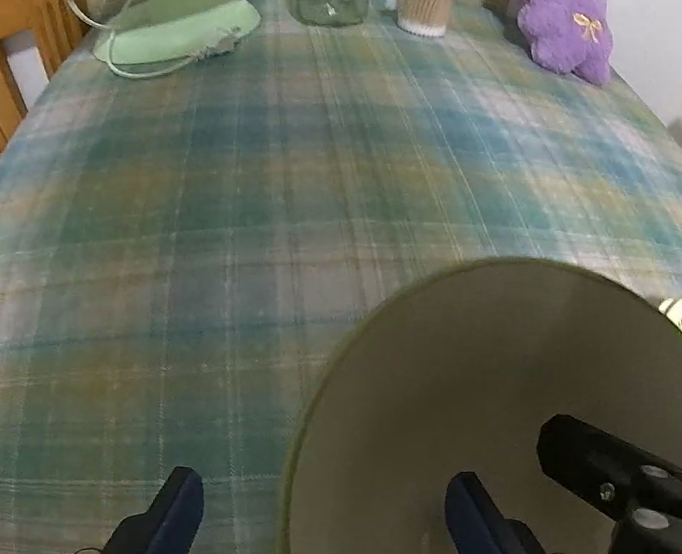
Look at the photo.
**Question:** Find the depth of the point at (325, 270). (Unit: millimetres) No need to be exact.
**Answer:** 214

**Question:** Compute the depth of the point at (197, 45) in camera coordinates. (Unit: millimetres) No need to be exact.
**Answer:** 338

**Question:** camera to the point at (212, 420) distance pls
(Unit: millimetres) No need to be exact.
**Answer:** 165

